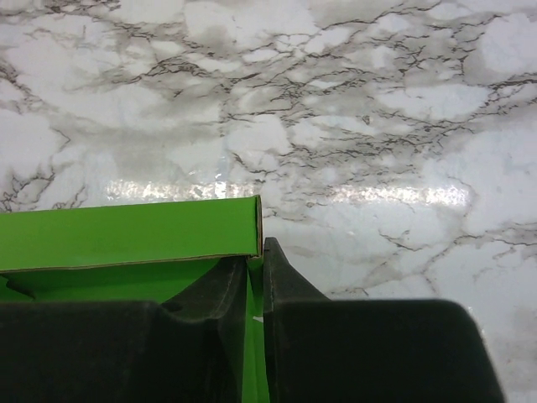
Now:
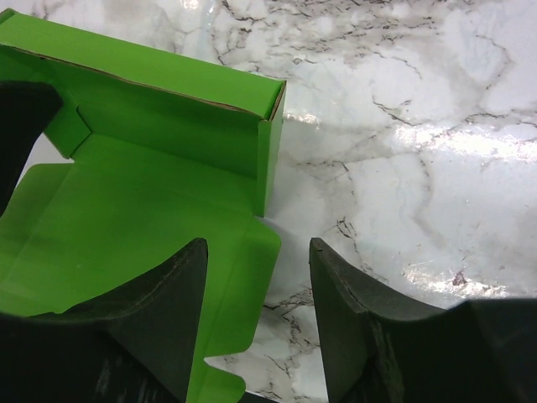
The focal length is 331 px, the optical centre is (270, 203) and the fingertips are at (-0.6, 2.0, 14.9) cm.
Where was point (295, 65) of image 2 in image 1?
[309, 208]
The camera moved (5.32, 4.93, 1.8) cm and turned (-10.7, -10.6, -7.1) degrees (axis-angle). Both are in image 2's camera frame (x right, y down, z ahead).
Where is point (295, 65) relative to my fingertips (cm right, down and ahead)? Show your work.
Same point in image 1: (309, 208)
Lens distortion: small
With the camera's turn undone = (309, 208) rotated by (10.7, 10.6, 7.1) degrees = (377, 154)
Shift in y = 154 - 65 = 89 px
Pixels from centre = 154 - 203 = -49 px
Depth = (focal length × move down - pixels from centre × move ahead) / shift = (331 × 4.93 - (-49) × 1.8) / 89 = (1631.83 - (-88.2)) / 89 = 1720.03 / 89 = 19.3 cm
Right of the camera = (x - centre x) × depth / focal length = (295 - 270) × 19.3 / 331 = 1.5 cm
Down from the camera = (y - centre y) × depth / focal length = (65 - 203) × 19.3 / 331 = -8.0 cm
Offset = (right, down, depth) - fingertips = (1.5, -8.0, 19.3) - (-0.6, 2.0, 14.9) = (2.1, -10.0, 4.4) cm
Would closing now pinch that exact spot? no
